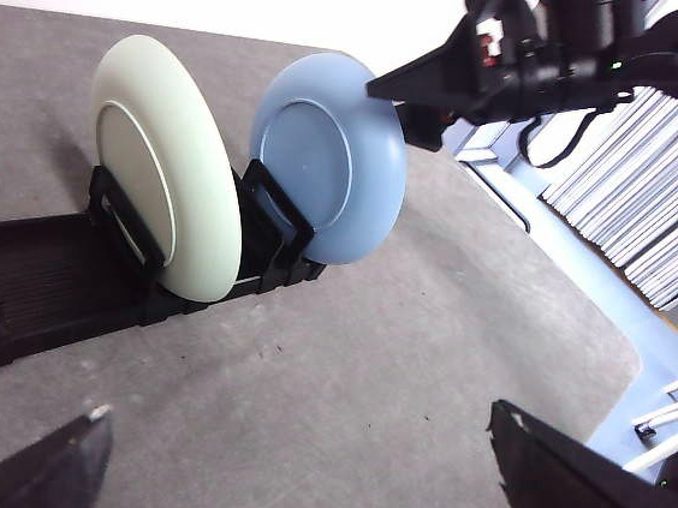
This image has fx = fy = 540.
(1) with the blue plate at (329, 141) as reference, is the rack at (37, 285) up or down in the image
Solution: down
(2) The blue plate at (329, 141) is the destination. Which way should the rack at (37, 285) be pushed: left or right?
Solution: right
